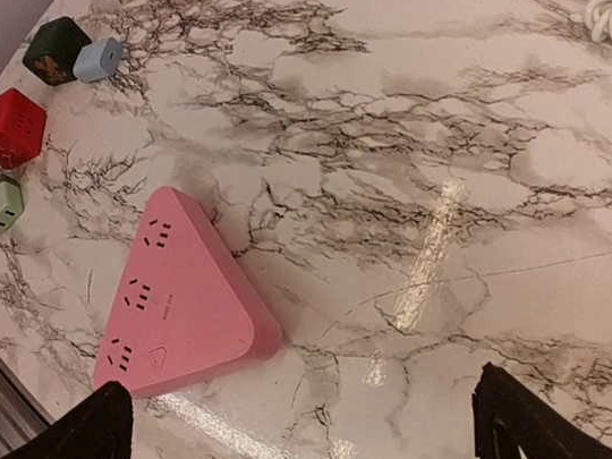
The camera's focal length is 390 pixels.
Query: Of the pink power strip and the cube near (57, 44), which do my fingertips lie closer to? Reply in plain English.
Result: That's the pink power strip.
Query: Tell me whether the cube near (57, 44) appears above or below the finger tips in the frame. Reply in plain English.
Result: The cube near (57, 44) appears above the finger tips in the frame.
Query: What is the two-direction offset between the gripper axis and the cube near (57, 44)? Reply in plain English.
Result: It's 25.6 cm to the left and 9.6 cm up in the gripper's frame.
